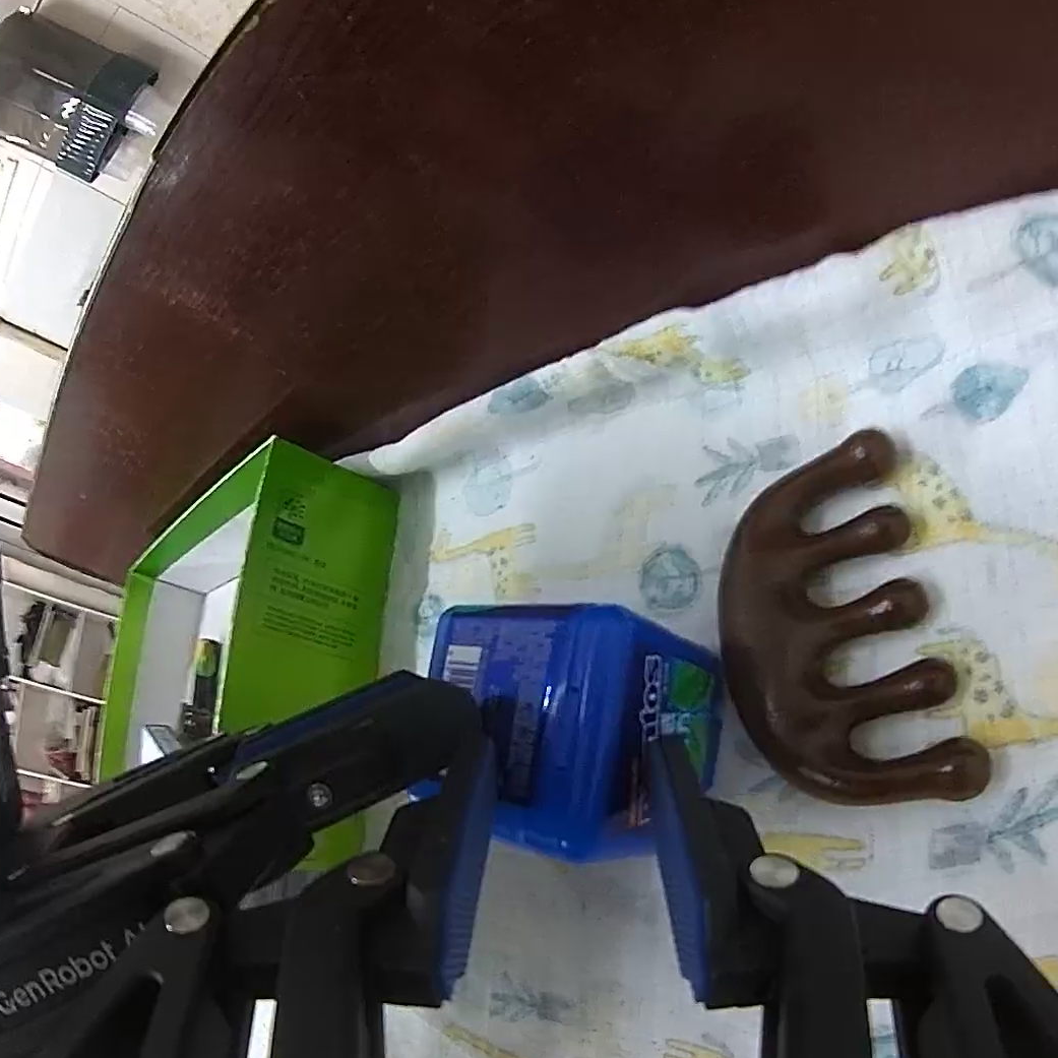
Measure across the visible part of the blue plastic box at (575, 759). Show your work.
True span ~ 5.1 cm
Endpoints: (575, 604), (575, 863)
Apparent span = 863 - 604 = 259 px
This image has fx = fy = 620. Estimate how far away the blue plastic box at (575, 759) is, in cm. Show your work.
Depth = focal length * true span / apparent span = 620 * 5.1 / 259 = 12.2 cm
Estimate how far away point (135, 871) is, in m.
0.067
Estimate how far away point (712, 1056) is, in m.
0.125
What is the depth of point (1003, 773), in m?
0.108
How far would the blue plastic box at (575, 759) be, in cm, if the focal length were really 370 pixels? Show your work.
Depth = focal length * true span / apparent span = 370 * 5.1 / 259 = 7.3 cm
